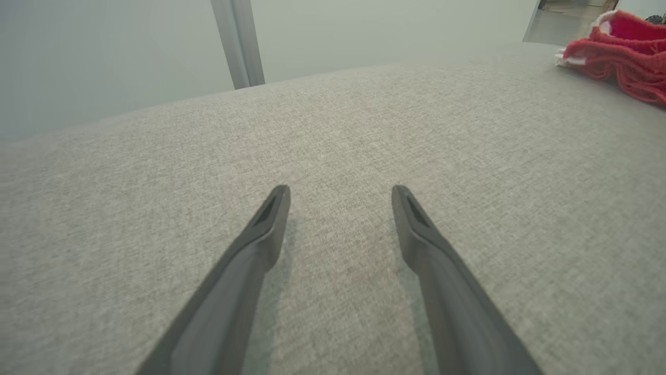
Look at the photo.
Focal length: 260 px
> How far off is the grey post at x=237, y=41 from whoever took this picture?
50.6 centimetres.
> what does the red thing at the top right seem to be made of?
it looks like soft fabric, bunched up in folds.
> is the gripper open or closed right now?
it's open, with a clear gap between the two fingers.
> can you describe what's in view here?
the camera looks out over a wide, plain greyish surface with a fine woven-looking texture, with two dark gripper fingers reaching in from the bottom. a crumpled red cloth with white edging sits at the top right. behind the surface there's a pale panel with a grey vertical strip.
